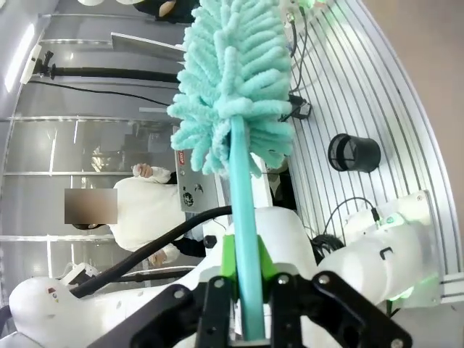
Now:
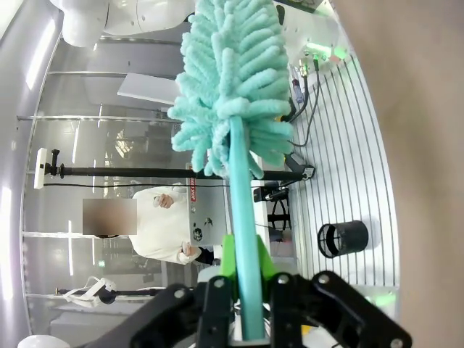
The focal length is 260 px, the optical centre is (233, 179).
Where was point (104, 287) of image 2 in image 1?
[84, 271]
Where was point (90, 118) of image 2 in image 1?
[68, 118]
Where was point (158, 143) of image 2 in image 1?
[137, 144]
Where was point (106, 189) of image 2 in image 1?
hidden
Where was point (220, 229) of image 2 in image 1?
[210, 197]
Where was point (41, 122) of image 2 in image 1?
[19, 124]
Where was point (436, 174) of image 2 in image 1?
[434, 31]
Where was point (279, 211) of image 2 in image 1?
hidden
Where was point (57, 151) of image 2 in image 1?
[51, 55]
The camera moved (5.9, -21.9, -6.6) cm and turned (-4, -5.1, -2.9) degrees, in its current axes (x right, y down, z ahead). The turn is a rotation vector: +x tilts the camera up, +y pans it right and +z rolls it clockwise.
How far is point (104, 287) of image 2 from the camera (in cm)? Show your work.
Match in image 1: (84, 271)
Lens distortion: too large to triangulate
Depth ≈ 101.8 cm
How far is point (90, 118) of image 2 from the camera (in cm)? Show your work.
Match in image 1: (68, 118)
Lens distortion: too large to triangulate
Depth ≈ 244.2 cm
